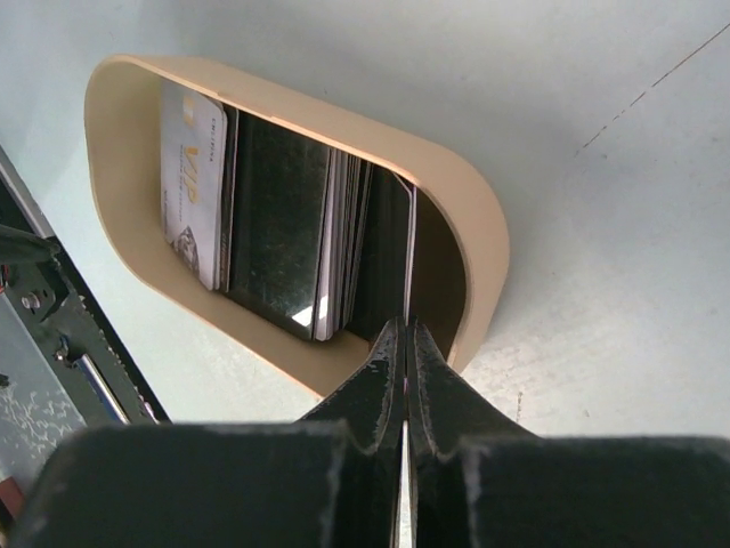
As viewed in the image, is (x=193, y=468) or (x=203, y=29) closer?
(x=193, y=468)

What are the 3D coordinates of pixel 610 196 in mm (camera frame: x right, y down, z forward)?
(77, -24, 148)

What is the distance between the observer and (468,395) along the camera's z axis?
0.089 metres

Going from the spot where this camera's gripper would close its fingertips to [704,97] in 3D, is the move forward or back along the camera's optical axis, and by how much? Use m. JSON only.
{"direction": "back", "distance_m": 0.024}

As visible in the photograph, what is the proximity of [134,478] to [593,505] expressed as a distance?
2.9cm

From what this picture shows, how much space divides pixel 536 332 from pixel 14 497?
76.5cm

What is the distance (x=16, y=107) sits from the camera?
0.348 m

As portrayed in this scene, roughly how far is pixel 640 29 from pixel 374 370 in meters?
0.118

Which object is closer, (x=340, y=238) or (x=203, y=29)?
(x=340, y=238)

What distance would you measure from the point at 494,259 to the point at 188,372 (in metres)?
0.254

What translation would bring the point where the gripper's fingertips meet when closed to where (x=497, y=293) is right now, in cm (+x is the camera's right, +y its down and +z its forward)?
(3.4, -1.0, 1.9)

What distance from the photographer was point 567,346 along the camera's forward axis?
0.173 meters

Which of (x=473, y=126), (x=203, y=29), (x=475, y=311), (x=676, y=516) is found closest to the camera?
(x=676, y=516)

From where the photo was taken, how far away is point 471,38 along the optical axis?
0.514ft

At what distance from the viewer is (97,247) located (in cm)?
35.1

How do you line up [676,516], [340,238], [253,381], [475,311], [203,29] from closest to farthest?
[676,516] → [475,311] → [340,238] → [203,29] → [253,381]

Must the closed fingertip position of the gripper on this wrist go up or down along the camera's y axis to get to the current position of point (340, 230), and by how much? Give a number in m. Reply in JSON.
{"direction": "up", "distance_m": 0.033}

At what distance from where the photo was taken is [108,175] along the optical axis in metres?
0.239

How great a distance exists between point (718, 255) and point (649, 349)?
38mm

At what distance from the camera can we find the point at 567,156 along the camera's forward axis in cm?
15.2

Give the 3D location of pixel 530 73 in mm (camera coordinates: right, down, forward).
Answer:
(52, -63, 149)

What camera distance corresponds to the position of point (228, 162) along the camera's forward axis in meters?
0.197

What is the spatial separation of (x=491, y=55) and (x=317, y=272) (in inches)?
3.89

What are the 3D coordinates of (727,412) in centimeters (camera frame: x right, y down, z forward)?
(11.8, 4.5, 14.8)

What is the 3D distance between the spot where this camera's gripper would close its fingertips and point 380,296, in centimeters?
5.8

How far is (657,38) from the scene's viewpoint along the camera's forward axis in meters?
0.127

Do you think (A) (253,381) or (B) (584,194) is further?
(A) (253,381)
